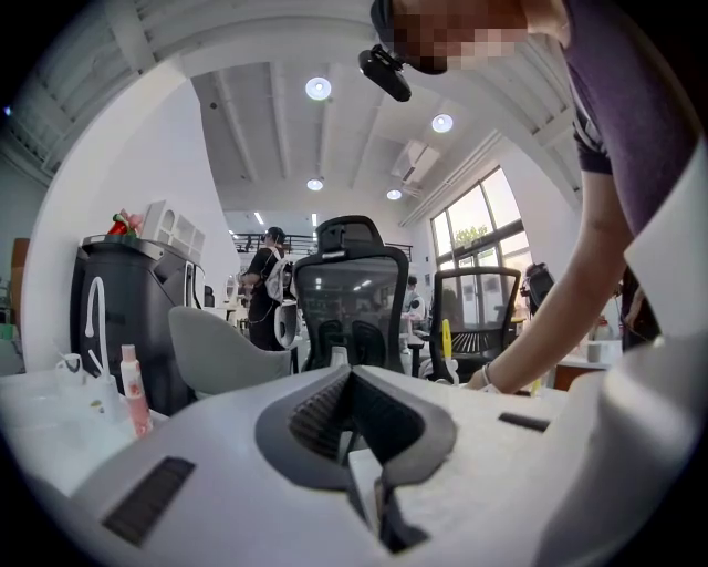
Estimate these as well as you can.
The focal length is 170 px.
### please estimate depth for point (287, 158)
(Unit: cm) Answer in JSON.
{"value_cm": 459.5}

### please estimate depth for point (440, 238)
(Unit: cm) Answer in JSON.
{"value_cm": 557.4}

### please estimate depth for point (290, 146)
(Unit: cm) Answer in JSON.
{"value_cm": 430.3}

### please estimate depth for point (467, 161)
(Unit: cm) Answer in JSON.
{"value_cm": 331.2}

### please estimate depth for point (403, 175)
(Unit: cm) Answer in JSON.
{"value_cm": 421.1}

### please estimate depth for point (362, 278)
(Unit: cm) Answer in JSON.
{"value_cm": 61.3}

